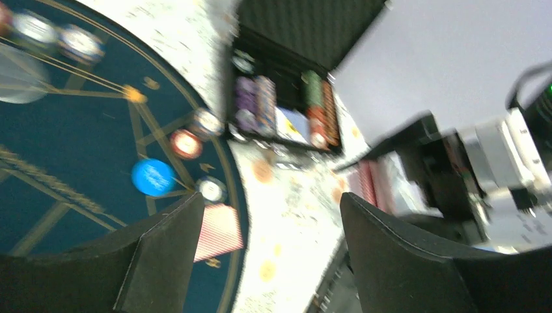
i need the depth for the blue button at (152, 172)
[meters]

It's about 0.377m away.

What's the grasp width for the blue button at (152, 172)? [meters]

0.054m or so.

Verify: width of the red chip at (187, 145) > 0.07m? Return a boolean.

false

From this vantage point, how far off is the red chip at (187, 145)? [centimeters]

It's 41.3cm away.

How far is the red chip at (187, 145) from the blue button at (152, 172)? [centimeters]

It comes to 6.4cm.

